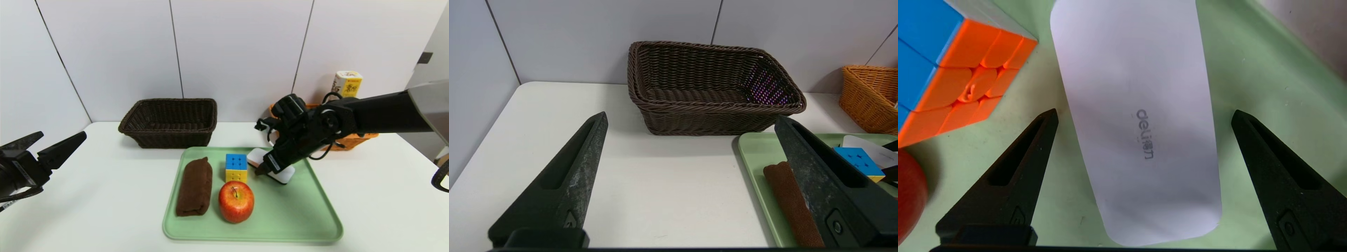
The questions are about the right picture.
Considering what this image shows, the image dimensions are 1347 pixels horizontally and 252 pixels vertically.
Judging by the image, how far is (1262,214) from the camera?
0.458 ft

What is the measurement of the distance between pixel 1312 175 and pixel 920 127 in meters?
0.138

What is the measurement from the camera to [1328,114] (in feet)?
0.406

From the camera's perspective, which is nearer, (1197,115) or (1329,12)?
(1197,115)

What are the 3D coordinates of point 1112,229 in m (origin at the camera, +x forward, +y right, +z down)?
(0.115, -0.006, 0.052)

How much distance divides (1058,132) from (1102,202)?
4.9 centimetres

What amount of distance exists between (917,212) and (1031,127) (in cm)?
8.7

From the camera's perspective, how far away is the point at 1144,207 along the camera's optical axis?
4.22 inches

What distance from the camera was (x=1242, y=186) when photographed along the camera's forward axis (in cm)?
13.6

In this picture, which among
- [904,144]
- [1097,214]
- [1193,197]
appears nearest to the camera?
[904,144]

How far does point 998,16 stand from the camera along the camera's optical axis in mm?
98

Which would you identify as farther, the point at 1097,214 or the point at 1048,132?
the point at 1097,214

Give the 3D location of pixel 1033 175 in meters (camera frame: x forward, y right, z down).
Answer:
(0.088, -0.035, 0.019)

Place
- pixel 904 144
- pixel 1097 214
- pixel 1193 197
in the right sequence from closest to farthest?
pixel 904 144 < pixel 1193 197 < pixel 1097 214

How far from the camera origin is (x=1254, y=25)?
113 millimetres

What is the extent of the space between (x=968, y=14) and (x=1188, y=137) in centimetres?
8.9

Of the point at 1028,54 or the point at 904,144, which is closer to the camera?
the point at 904,144

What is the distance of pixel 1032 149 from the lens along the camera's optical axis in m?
0.088

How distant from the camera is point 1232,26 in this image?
0.115 meters

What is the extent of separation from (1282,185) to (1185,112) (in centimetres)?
4.2

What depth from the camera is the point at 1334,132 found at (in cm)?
12.6

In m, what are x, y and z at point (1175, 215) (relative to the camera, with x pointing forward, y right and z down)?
(0.109, 0.025, 0.042)

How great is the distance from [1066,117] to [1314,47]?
0.449 feet
